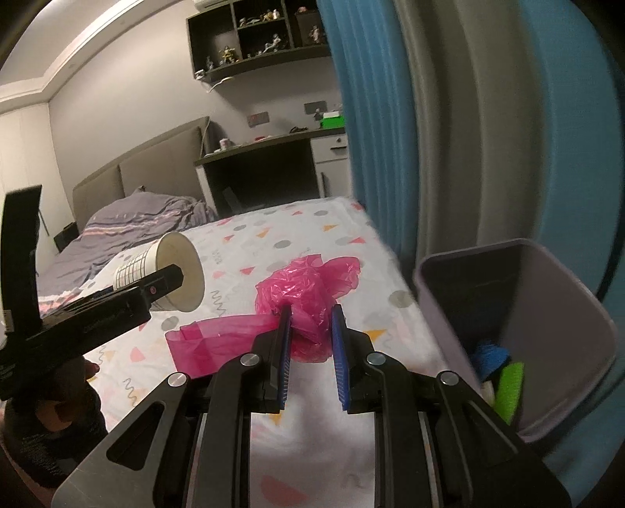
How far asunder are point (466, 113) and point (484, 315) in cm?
33.3

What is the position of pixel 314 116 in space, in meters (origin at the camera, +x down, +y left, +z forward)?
(-1.088, -0.026, 1.675)

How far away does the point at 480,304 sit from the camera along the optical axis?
298mm

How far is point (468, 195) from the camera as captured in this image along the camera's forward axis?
1.170 ft

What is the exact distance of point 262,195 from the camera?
5.416ft

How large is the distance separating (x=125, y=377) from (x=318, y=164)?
4.404 feet

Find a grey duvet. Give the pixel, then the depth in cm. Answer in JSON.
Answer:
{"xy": [136, 222], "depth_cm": 134.6}

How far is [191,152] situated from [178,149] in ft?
0.41

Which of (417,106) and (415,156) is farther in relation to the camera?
(415,156)

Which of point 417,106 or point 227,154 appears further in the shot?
point 227,154

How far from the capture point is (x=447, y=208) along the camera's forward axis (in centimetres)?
40.3

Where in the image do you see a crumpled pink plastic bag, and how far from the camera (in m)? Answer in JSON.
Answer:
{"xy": [308, 289], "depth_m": 0.123}

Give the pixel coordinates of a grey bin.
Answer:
(554, 308)

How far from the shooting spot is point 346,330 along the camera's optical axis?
0.316ft

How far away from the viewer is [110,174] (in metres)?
1.54

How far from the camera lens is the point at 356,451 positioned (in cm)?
13.9

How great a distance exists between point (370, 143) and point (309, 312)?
876 mm

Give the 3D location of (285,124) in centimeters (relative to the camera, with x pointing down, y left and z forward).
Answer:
(-102.7, 20.5, 170.7)

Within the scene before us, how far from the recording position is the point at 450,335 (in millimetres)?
167

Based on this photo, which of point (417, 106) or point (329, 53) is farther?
point (329, 53)
